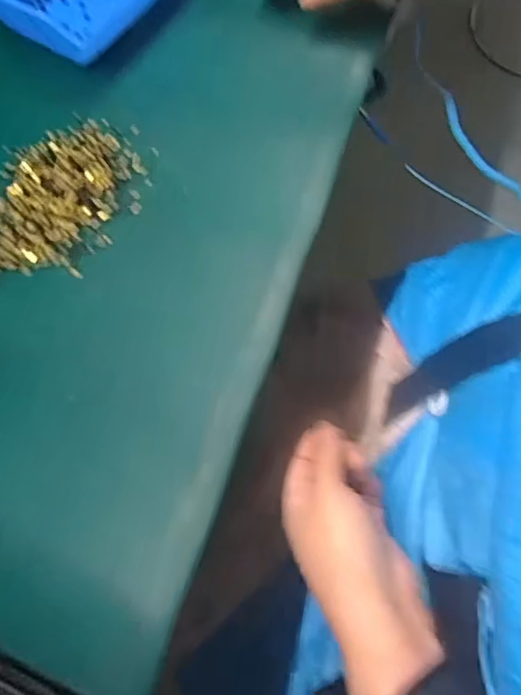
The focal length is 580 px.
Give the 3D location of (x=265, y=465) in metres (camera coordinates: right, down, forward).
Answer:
(0.009, 0.084, 0.550)

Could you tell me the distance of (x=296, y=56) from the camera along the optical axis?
37.0cm

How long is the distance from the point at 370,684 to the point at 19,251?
0.291 metres

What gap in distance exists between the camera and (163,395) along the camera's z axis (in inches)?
13.42

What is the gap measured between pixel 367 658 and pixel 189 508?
10.4cm

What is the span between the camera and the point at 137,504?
332mm

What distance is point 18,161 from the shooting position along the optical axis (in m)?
0.382

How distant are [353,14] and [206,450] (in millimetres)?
293

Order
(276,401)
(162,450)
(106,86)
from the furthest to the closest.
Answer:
(276,401)
(106,86)
(162,450)

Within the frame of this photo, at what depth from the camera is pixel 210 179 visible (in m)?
0.361

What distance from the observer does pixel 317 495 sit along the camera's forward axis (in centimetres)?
36.3

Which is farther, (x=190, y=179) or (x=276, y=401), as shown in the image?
(x=276, y=401)

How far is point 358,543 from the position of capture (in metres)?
0.341

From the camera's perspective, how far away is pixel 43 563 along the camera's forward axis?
33.7 centimetres

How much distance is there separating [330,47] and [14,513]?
328 millimetres

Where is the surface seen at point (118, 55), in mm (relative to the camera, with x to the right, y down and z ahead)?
(-107, -219, 400)

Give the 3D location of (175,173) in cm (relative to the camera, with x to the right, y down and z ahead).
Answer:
(-5.5, -11.7, 36.8)

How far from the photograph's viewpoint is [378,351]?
0.519m

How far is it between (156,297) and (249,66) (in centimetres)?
17.4

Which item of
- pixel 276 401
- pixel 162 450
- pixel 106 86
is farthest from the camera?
pixel 276 401

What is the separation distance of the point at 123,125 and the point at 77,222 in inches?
3.00
